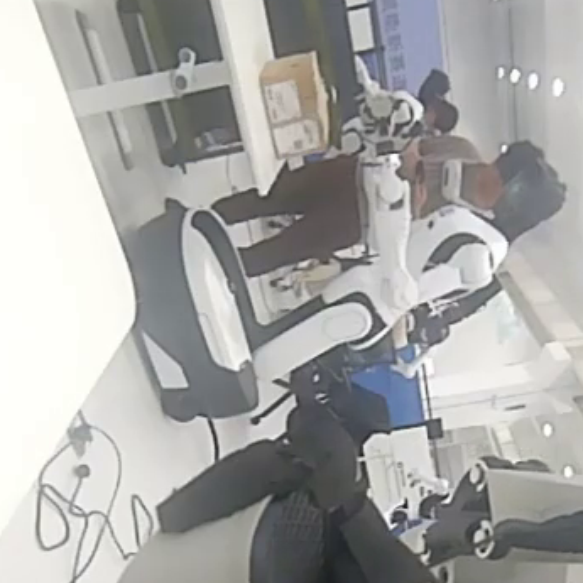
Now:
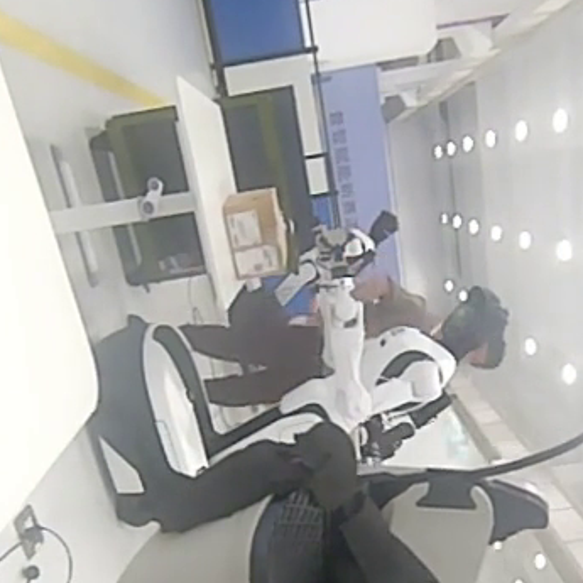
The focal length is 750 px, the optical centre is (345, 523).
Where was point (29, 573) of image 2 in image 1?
[80, 472]
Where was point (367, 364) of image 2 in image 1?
[413, 249]
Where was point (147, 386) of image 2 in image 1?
[188, 279]
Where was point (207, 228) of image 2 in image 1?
[243, 103]
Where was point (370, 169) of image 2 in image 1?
[421, 16]
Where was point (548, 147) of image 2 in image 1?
out of view
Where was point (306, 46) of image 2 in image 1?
out of view
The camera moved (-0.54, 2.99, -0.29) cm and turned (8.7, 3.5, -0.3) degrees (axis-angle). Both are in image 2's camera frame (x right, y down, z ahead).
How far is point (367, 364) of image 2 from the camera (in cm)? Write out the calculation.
Match in image 1: (413, 249)
Lens distortion: small
Without the rotation = (413, 249) rotated by (-8.7, -3.5, 0.3) degrees = (366, 373)
Parallax in y = 373 - 364 = 9 px, too small to triangulate
Depth ~ 252.7 cm
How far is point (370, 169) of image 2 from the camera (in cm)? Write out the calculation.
Match in image 1: (421, 16)
Lens distortion: small
Without the rotation = (421, 16) rotated by (-8.7, -3.5, 0.3) degrees = (373, 169)
Parallax in x = 373 - 370 = 3 px, too small to triangulate
Depth ~ 649.9 cm
